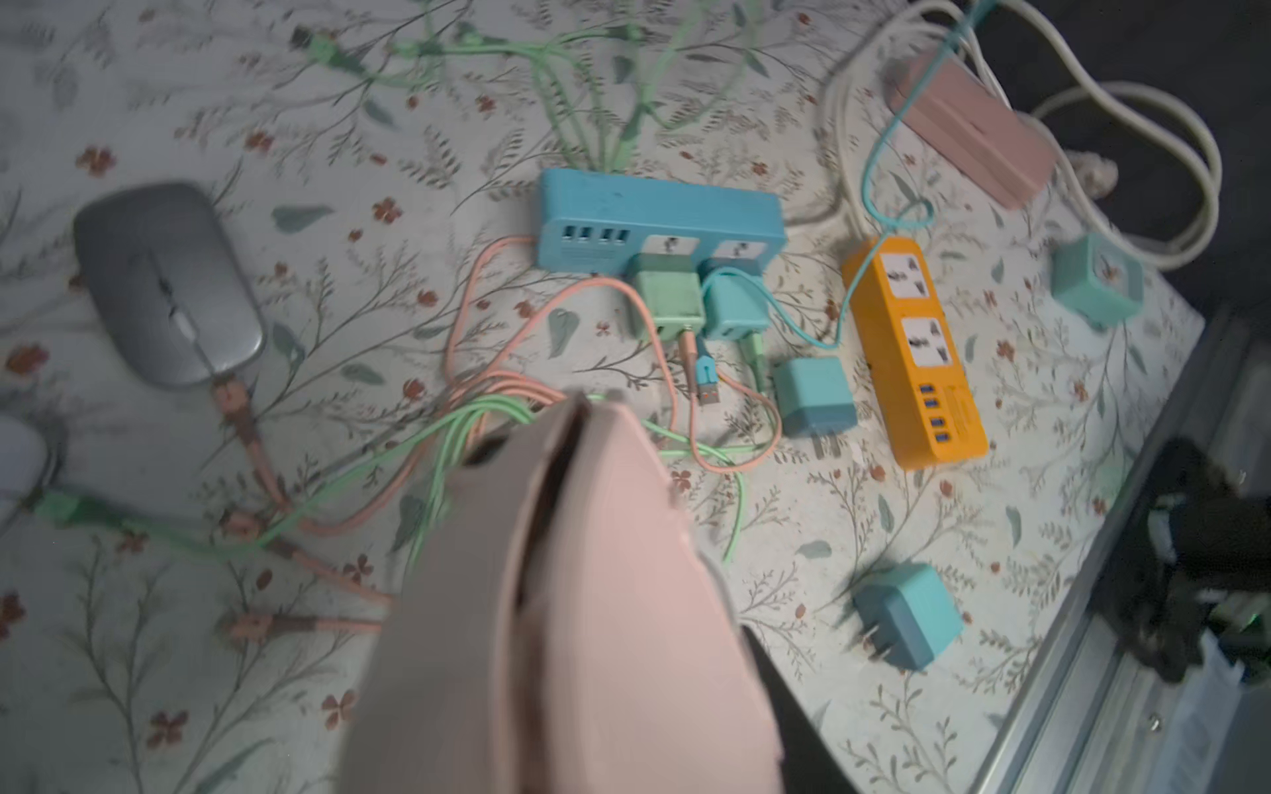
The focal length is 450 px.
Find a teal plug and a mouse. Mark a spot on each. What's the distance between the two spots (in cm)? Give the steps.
Teal plug: pixel (907, 607), depth ≈ 25.2 cm
Mouse: pixel (165, 282), depth ≈ 20.9 cm
Offset in the image plane ≈ 40.8 cm
Depth offset = 25.2 - 20.9 = 4.3 cm
Total distance = sqrt(offset in the image plane^2 + depth offset^2) = sqrt(40.8^2 + 4.3^2) = 41.0 cm
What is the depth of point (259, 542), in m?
0.207
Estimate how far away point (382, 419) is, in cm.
23.7
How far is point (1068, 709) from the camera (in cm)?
28.8
